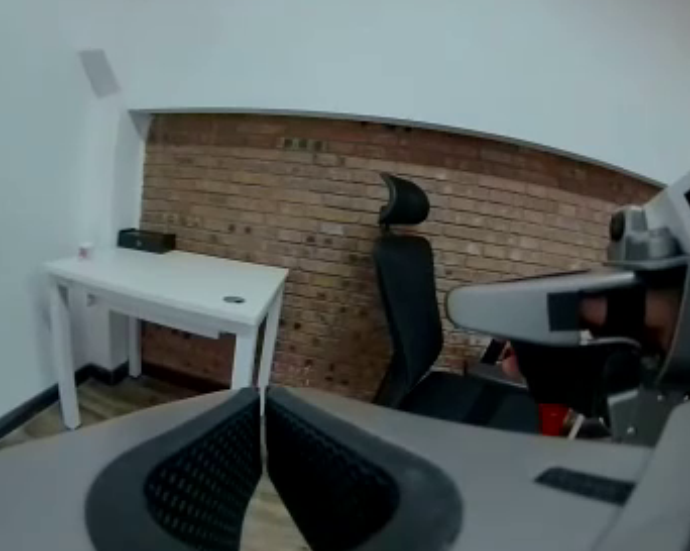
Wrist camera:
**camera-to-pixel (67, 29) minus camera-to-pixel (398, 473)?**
56.4 centimeters.

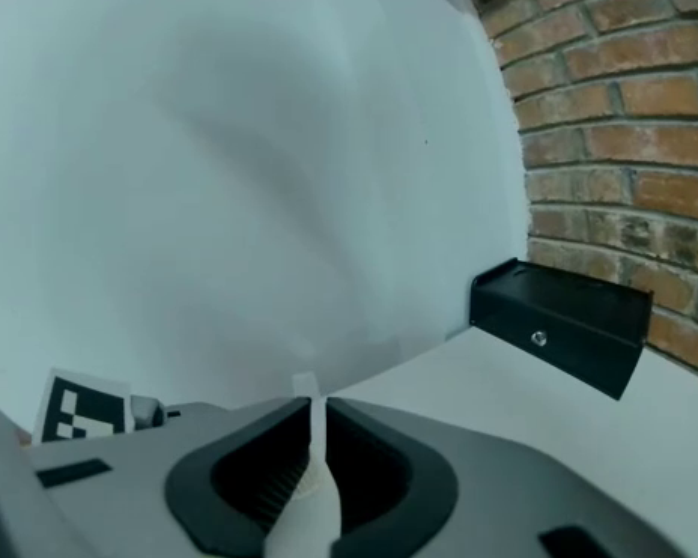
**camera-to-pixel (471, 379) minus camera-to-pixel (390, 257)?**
-17.9 centimeters.

